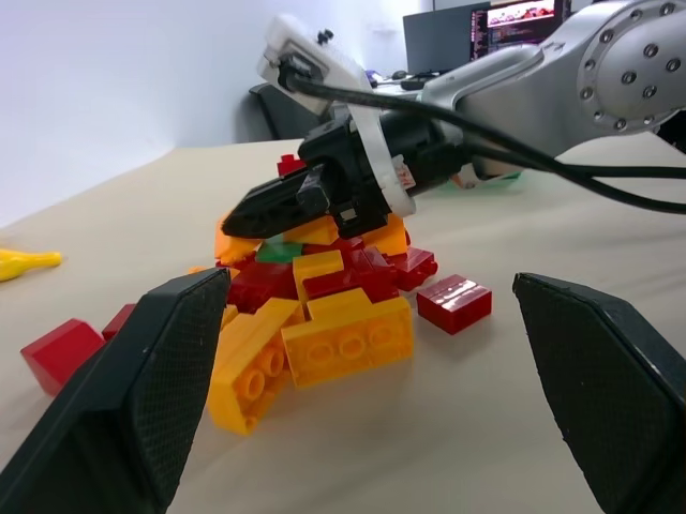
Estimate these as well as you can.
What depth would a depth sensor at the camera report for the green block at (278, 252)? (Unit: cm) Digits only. 25.5
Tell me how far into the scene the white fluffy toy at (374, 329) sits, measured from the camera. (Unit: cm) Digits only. white fluffy toy not visible
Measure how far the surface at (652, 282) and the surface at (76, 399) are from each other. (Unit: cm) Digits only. 28.0
